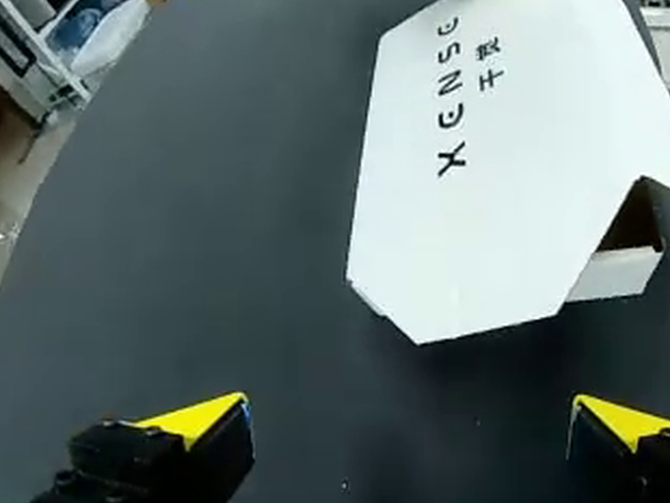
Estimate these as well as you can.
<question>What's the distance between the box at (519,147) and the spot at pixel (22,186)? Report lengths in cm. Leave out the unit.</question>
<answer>334.7</answer>
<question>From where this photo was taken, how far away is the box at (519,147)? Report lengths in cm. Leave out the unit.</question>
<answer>16.7</answer>
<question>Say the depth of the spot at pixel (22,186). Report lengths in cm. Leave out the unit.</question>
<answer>260.2</answer>
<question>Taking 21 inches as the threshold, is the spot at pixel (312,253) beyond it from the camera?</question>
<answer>Nope</answer>
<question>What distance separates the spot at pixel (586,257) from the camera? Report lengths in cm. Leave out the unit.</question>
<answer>13.1</answer>
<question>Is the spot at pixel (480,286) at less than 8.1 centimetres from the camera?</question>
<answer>Nope</answer>
